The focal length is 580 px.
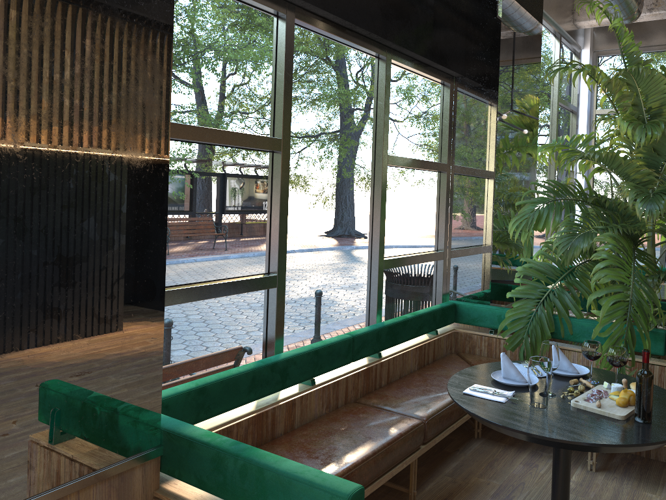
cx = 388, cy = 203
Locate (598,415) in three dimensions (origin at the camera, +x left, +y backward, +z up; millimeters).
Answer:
(-898, -2458, -901)

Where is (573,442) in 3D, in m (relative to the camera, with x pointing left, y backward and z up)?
(-0.70, -2.18, -0.90)

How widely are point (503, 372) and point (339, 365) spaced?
2.97ft

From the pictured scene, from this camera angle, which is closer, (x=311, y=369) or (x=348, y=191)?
(x=311, y=369)

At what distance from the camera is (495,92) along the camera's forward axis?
4471mm

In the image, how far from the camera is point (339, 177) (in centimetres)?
350

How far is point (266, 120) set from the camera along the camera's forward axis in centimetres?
294

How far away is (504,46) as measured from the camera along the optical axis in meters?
4.53

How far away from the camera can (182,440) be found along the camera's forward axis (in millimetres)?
1906

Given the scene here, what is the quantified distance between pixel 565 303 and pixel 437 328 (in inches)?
37.3

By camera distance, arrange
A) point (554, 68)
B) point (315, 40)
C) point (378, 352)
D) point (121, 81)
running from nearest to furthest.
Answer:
1. point (121, 81)
2. point (315, 40)
3. point (378, 352)
4. point (554, 68)

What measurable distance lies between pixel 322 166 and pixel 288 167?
363mm

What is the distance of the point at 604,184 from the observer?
810 centimetres

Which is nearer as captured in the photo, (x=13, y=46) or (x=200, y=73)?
(x=13, y=46)

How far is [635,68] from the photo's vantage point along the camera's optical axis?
416cm

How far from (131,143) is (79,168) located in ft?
0.61

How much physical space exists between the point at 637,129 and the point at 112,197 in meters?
3.39

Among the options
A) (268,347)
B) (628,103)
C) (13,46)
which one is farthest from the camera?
(628,103)

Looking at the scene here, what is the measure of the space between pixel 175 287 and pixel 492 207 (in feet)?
8.70

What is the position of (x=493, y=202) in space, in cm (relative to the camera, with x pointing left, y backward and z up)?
(-82, -447, 1)

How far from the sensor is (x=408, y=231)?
4238 mm

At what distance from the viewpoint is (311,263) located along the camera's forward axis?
3296mm
